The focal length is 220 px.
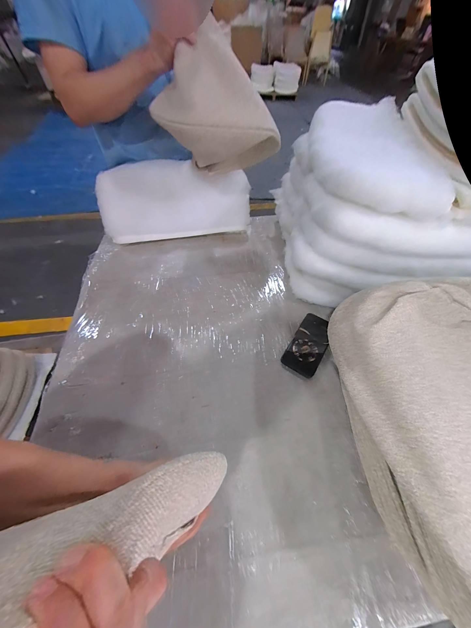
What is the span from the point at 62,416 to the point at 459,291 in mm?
777

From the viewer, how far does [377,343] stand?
34.6 cm

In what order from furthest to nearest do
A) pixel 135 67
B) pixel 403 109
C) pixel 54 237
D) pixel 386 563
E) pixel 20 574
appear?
pixel 54 237 → pixel 403 109 → pixel 135 67 → pixel 386 563 → pixel 20 574

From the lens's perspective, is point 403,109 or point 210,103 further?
point 403,109

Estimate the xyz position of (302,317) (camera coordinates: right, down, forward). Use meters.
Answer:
(0.177, 0.008, 0.583)

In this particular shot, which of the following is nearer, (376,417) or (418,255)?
(376,417)

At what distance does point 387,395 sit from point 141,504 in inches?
12.50

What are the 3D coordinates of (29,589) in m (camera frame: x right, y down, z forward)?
(-0.120, 0.160, 0.129)

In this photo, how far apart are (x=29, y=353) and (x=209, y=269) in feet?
3.924

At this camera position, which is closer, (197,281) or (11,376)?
(197,281)

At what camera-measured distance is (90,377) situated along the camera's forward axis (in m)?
0.496

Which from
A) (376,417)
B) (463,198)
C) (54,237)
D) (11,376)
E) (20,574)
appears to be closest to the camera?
(20,574)

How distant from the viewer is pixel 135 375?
502 millimetres

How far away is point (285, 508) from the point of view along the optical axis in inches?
14.72

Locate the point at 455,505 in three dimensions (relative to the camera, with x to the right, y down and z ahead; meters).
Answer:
(0.234, 0.203, 0.236)

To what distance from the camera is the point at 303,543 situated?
35.1cm

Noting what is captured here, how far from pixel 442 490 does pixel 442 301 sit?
28.1 centimetres

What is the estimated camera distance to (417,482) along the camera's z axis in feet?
0.832

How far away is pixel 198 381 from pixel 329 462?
29.8 cm

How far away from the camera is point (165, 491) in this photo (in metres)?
0.162

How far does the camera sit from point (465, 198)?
0.384 meters

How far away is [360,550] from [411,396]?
0.881ft

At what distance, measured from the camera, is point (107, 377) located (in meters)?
0.498
